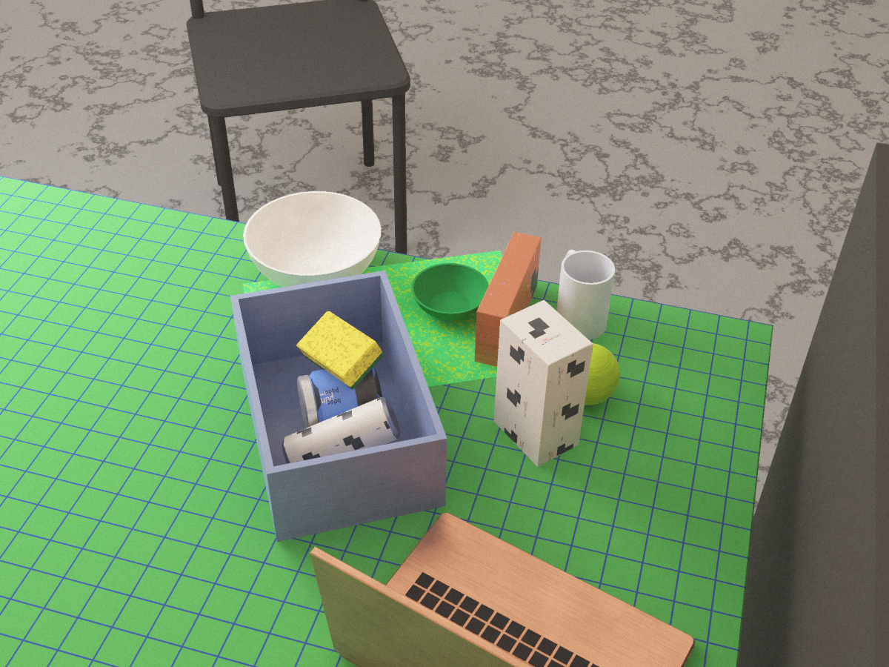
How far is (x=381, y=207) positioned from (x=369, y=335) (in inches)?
51.48

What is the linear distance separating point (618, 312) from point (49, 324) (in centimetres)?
79.2

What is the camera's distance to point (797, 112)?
3109 millimetres

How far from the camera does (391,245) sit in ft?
8.675

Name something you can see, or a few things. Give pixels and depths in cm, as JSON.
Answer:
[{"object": "bowl", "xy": [449, 290], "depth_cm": 158.1}, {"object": "sponge", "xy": [341, 349], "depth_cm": 133.4}]

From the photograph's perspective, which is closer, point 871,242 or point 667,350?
point 871,242

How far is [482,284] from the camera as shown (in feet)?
5.105

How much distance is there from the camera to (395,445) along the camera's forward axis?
1.213 m

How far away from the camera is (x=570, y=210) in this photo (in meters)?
2.758

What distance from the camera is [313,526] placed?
126.1cm

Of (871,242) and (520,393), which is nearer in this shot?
(871,242)

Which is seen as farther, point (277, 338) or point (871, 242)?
point (277, 338)

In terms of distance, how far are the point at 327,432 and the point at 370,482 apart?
92 mm

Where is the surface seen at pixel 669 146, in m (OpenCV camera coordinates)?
(0.606, -0.504, 2.974)

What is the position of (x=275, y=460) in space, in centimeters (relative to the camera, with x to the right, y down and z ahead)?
(-20.6, 15.5, 134.7)

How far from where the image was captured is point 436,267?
61.94 inches

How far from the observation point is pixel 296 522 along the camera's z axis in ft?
4.097

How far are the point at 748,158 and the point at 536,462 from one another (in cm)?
184.6
